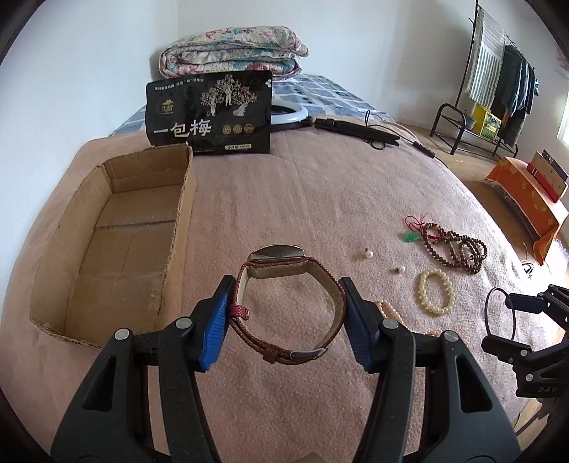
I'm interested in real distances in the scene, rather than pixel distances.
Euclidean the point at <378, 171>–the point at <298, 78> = 112.0 cm
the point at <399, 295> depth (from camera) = 20.4 cm
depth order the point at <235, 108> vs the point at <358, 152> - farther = the point at <358, 152>
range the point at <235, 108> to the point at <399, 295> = 36.9 cm
